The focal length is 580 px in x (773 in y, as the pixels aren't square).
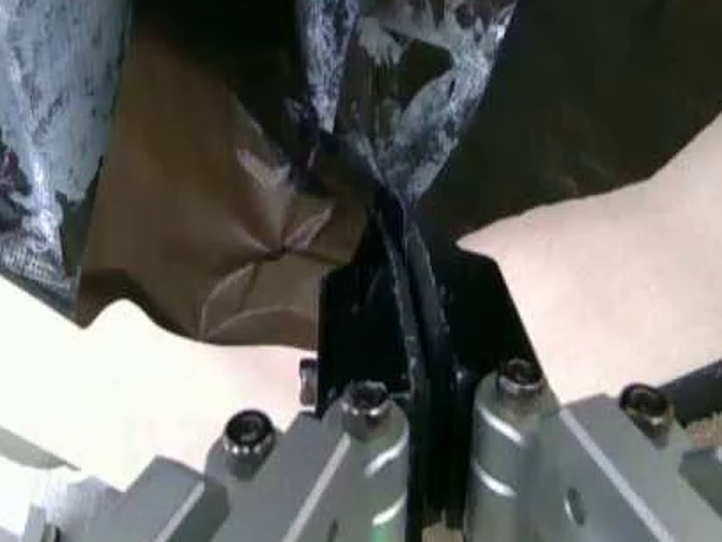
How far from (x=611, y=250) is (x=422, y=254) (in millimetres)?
305

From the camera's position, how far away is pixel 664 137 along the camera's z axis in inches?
10.40

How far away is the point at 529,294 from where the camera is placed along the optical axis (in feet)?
1.359

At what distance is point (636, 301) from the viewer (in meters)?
0.419

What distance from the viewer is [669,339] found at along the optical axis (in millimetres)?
445

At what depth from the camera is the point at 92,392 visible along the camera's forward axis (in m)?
0.483

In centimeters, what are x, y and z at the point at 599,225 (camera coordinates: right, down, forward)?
(15.1, -2.2, 37.4)

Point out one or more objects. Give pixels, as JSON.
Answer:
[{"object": "garbage bag", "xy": [423, 41]}]

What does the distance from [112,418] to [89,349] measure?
0.082m

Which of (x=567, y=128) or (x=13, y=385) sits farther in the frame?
(x=13, y=385)

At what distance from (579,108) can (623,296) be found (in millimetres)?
194

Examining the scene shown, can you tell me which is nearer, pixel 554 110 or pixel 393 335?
pixel 393 335

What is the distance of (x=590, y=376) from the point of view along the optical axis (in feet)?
1.558

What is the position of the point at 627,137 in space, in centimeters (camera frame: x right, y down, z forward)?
(12.0, -4.6, 26.5)

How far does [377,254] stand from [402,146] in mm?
20

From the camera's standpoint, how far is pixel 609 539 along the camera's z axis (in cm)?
7.4

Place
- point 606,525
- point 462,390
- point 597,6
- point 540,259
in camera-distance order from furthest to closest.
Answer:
point 540,259 > point 597,6 > point 462,390 > point 606,525

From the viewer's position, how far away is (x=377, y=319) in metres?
0.110
